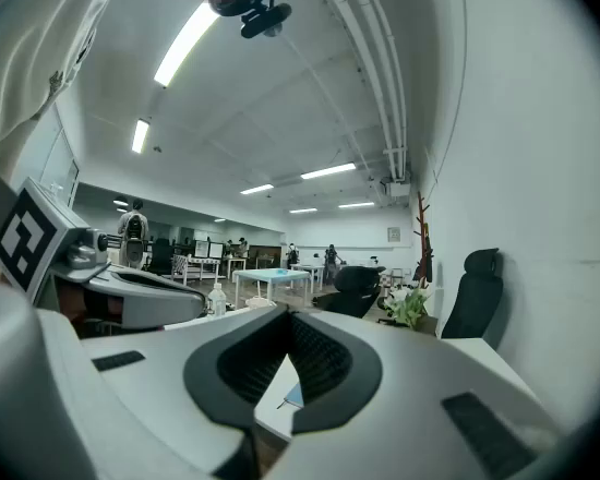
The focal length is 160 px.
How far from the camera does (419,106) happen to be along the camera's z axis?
1.557 metres

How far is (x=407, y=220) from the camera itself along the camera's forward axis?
514.2 cm

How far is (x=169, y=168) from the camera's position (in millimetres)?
3135

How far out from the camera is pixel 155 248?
2.848 metres

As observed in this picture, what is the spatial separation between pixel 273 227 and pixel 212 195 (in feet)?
7.466

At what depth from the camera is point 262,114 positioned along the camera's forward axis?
7.819ft

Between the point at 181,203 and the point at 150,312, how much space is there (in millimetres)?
4631

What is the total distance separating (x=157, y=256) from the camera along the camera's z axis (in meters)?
2.889

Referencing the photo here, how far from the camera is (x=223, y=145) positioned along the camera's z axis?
3.155m

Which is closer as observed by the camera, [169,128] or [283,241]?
[169,128]

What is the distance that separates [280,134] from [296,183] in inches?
77.15

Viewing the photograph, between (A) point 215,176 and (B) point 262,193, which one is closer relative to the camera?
(A) point 215,176

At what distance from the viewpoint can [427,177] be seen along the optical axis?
229.2 cm

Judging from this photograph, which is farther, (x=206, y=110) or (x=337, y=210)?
(x=337, y=210)

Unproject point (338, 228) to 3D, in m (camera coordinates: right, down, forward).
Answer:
(1.376, -0.394, 5.733)

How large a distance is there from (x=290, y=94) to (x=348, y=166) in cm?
163.0

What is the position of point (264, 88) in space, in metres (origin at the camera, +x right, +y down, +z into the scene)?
(-0.530, -2.331, 1.878)
